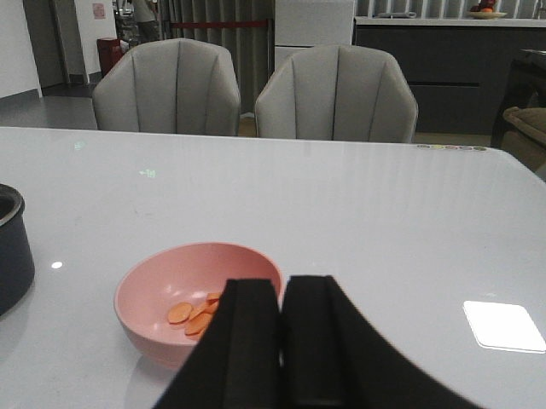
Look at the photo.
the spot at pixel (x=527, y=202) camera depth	61.4 cm
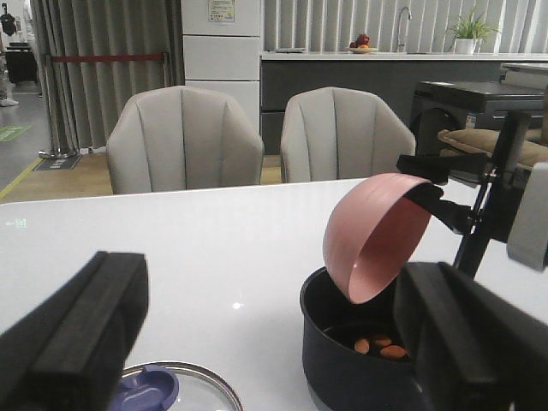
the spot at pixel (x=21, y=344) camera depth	7.4 cm
